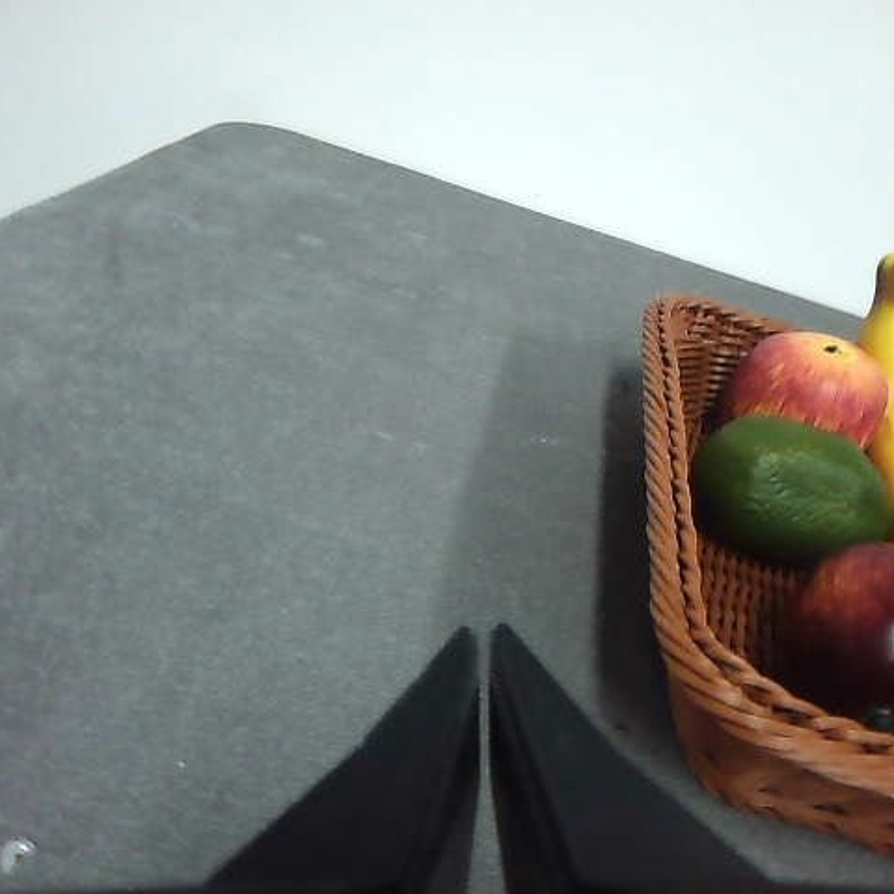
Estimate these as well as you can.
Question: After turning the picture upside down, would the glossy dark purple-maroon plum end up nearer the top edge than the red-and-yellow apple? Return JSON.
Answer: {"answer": "yes"}

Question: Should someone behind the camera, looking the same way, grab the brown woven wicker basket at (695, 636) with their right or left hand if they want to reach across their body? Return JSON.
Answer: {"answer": "left"}

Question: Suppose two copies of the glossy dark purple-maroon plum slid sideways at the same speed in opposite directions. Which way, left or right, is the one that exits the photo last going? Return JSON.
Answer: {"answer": "left"}

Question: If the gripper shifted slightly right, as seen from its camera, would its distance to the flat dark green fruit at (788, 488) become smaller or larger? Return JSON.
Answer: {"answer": "smaller"}

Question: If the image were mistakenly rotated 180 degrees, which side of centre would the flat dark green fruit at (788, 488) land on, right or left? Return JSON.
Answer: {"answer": "left"}

